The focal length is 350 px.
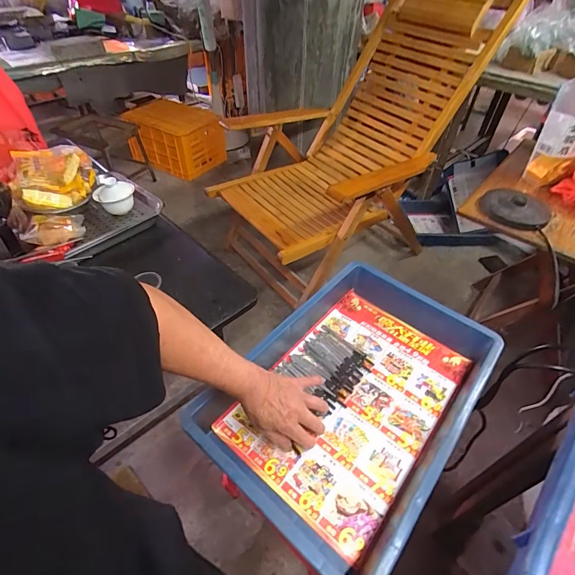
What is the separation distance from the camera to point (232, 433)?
1.668ft

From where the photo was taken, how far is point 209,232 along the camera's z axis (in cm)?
164.8

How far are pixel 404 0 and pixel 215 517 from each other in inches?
60.45

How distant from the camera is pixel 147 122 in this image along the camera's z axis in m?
1.750

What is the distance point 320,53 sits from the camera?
1244 mm

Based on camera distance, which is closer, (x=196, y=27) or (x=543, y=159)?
(x=543, y=159)

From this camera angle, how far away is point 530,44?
3.739ft

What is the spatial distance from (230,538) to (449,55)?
4.881 feet

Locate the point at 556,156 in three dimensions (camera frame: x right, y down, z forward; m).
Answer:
(0.635, -0.311, 0.820)

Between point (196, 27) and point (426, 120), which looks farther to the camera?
point (196, 27)

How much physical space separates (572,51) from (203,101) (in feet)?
6.692

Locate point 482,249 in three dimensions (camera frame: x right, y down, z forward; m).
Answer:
(0.840, -0.164, 1.492)

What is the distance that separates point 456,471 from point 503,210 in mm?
657

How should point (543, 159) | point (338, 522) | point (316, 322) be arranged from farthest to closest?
point (543, 159)
point (316, 322)
point (338, 522)

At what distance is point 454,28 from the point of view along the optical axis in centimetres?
103.1

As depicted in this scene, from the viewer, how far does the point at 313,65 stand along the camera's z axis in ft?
4.194

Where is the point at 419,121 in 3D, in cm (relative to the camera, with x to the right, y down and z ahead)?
(45.1, -56.6, 118.1)

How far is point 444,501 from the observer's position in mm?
839

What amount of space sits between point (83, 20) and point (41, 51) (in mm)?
361

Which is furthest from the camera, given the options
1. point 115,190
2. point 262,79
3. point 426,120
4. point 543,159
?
point 262,79

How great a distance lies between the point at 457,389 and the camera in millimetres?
562

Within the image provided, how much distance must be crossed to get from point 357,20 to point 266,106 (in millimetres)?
438

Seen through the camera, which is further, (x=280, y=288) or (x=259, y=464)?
(x=280, y=288)
